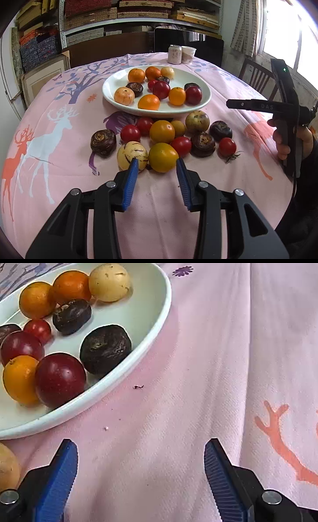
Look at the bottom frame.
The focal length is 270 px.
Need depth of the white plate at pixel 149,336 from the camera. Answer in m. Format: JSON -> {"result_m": 0.176}
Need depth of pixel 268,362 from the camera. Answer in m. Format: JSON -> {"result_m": 0.174}
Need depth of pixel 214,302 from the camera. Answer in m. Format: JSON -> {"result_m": 0.239}
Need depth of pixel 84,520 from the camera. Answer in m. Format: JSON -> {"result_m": 0.137}
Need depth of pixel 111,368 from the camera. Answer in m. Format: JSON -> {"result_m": 0.188}
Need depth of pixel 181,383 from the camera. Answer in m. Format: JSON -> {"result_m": 0.186}
